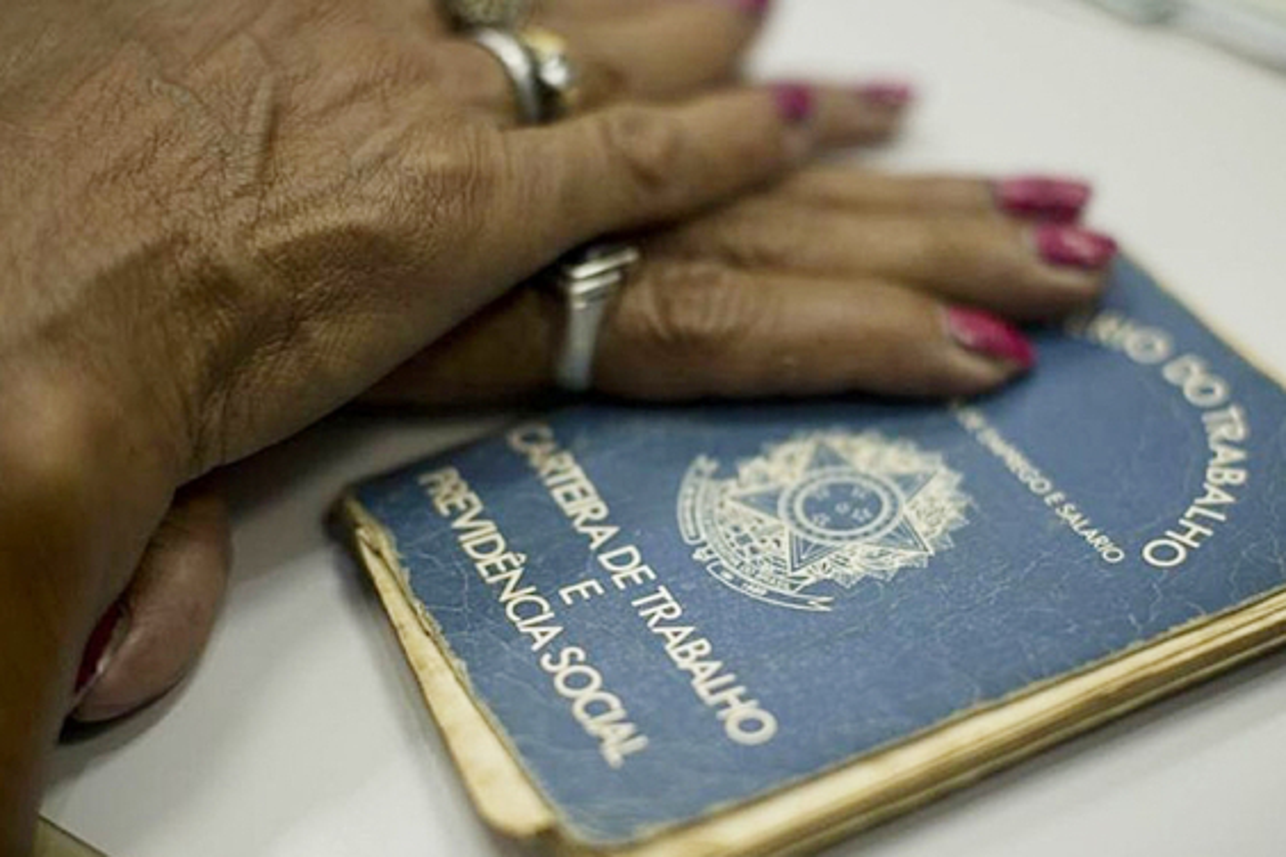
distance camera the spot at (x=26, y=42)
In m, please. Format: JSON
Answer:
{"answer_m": 0.313}
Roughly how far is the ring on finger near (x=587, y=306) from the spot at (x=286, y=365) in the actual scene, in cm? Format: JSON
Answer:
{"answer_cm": 4.2}
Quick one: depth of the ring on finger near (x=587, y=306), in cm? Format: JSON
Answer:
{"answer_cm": 33.0}
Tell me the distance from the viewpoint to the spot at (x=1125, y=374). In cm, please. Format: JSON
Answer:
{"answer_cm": 32.7}
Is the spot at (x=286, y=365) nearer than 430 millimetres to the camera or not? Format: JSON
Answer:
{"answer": true}
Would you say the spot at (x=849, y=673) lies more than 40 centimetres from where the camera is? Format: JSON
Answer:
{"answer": false}
